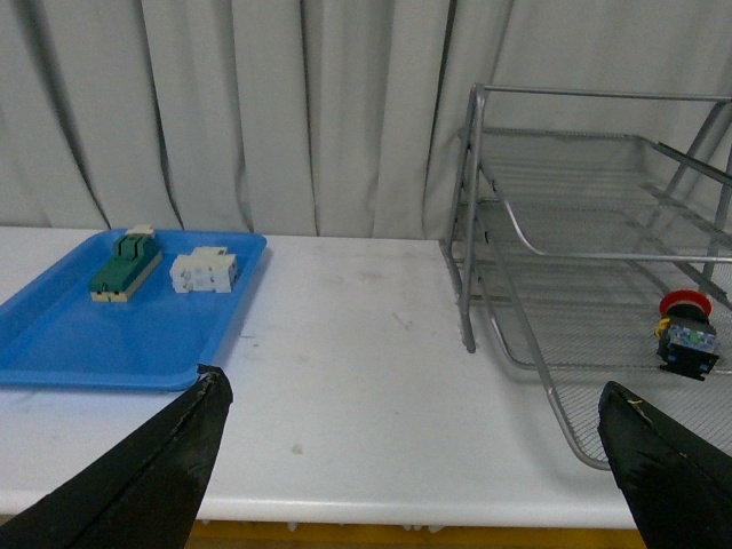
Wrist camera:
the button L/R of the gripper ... Right.
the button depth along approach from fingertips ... 0.198 meters.
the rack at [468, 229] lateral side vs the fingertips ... Right.
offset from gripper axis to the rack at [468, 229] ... 0.109 meters right, 0.140 meters down.
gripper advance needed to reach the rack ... 0.404 meters.
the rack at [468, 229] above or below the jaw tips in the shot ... Above.
